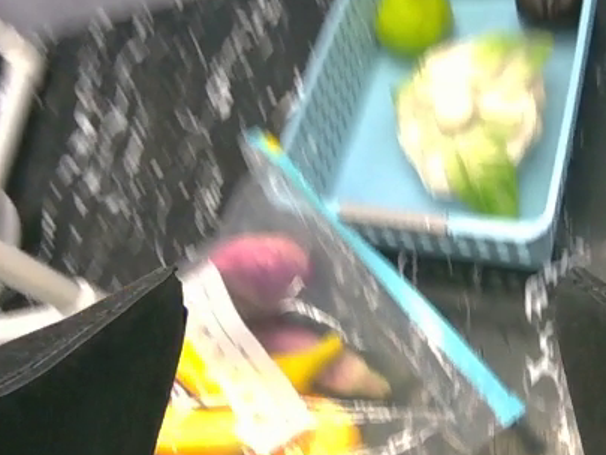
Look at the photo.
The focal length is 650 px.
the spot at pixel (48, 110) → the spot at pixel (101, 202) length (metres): 0.184
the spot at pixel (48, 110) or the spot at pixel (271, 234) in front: spot at pixel (271, 234)
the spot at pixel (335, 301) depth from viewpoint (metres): 0.447
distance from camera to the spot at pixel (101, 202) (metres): 0.683
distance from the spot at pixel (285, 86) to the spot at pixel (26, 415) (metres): 0.590
